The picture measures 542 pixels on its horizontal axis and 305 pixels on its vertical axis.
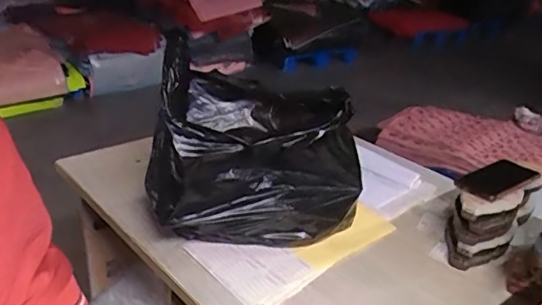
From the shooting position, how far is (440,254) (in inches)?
36.38

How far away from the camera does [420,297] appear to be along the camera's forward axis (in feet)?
2.673

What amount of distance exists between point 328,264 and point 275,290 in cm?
12.1

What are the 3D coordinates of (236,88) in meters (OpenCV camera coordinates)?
(-0.062, -0.116, 0.955)

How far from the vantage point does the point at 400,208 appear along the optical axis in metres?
1.093

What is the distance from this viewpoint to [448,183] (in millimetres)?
1103

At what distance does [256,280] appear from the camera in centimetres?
82.5

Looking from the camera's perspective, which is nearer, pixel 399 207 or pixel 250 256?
pixel 250 256

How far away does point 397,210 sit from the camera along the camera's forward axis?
1091 mm

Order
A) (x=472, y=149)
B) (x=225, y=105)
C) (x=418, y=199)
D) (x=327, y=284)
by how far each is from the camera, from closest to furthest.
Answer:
1. (x=327, y=284)
2. (x=225, y=105)
3. (x=418, y=199)
4. (x=472, y=149)

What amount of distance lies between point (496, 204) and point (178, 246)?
53.0cm

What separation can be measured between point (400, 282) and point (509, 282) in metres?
0.167

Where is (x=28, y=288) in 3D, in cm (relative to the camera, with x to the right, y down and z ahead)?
(-13.4, 7.5, 29.0)

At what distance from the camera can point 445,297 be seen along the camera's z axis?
82.1 cm

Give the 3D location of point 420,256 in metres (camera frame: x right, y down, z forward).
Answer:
(0.264, 0.184, 0.928)

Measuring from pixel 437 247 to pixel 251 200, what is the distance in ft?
1.173

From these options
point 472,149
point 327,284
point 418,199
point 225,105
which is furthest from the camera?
point 472,149

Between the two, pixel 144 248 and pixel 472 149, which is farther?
pixel 472 149

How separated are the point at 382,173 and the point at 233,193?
44.9cm

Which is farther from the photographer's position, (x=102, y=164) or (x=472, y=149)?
(x=472, y=149)

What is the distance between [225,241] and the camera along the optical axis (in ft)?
2.899

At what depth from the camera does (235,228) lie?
2.826ft

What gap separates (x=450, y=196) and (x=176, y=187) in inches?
23.48
